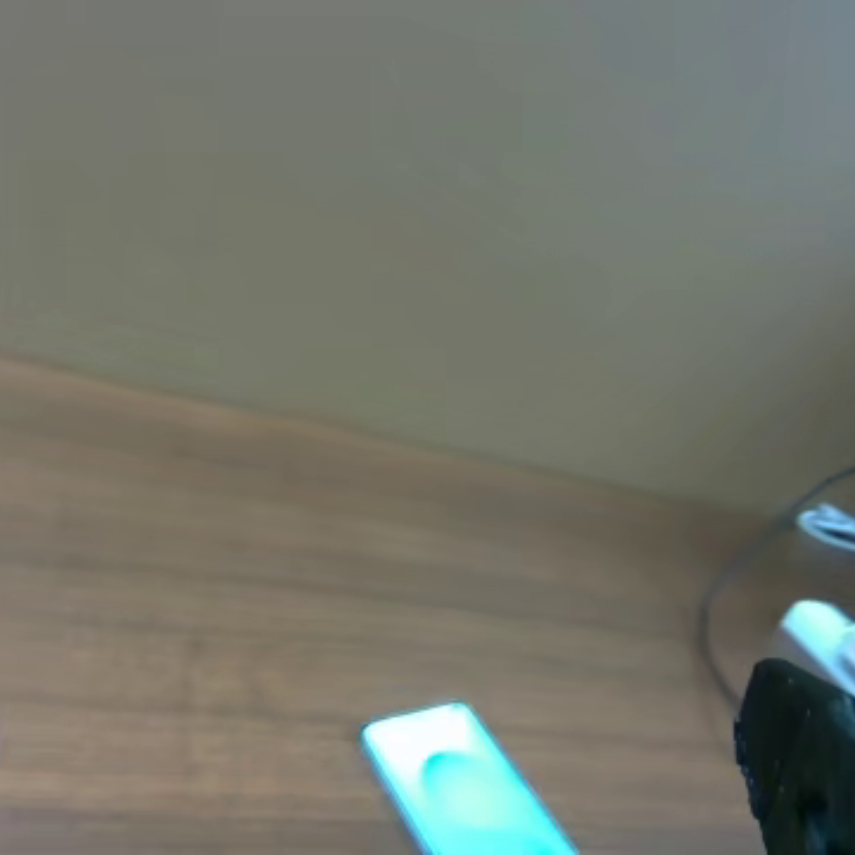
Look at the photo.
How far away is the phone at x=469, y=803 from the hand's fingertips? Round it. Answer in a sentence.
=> The distance from the fingertips to the phone at x=469, y=803 is 0.30 m.
